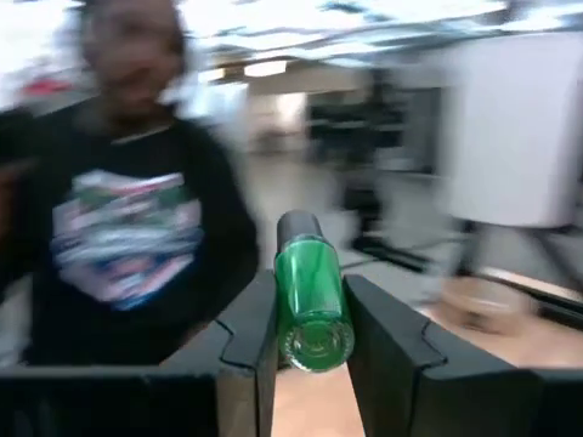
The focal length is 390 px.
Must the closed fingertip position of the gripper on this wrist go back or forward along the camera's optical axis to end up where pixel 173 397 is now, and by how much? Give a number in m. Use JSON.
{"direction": "back", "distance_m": 0.075}

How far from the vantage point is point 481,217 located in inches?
22.35

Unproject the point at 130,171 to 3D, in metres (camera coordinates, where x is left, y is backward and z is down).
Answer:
(0.232, -0.550, -0.067)

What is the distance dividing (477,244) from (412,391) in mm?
659

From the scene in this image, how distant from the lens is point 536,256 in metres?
0.659

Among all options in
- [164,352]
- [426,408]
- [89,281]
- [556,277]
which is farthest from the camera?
[556,277]

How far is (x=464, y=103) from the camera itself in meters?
0.554

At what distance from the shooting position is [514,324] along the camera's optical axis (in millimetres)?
610

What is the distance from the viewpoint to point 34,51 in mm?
2373

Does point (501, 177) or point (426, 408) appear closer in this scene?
point (426, 408)

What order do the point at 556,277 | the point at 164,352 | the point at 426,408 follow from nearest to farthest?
the point at 426,408, the point at 164,352, the point at 556,277

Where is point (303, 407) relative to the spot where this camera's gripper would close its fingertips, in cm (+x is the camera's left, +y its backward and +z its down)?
(-0.8, -31.4, 18.6)

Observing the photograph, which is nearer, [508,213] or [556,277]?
[508,213]

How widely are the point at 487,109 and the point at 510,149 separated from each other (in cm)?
6.1

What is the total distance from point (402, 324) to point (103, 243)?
1.808 feet

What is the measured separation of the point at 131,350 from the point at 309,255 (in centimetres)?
56.1

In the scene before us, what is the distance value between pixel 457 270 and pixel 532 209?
0.207m

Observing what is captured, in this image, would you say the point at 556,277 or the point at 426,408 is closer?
the point at 426,408

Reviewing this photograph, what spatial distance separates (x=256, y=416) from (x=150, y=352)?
58.8 cm

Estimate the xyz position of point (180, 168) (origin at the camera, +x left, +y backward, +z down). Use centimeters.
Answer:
(16.8, -58.1, -7.6)

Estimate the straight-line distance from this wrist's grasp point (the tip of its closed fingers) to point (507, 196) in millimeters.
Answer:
527

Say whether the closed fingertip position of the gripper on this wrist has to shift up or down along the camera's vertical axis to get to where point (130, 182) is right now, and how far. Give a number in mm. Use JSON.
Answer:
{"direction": "up", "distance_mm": 71}

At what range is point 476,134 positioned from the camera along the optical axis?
0.552 meters

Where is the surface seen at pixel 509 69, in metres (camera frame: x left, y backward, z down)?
(-0.274, -0.510, -0.188)

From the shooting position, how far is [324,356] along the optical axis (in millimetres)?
89

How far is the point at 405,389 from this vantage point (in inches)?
2.51

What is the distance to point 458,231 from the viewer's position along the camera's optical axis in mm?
735
